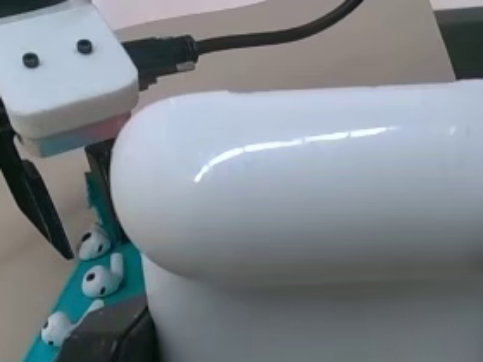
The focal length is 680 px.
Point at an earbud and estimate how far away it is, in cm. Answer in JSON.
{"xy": [102, 280], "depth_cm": 29.8}
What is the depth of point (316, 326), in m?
0.084
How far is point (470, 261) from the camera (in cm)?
7.2
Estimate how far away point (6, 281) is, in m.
0.337
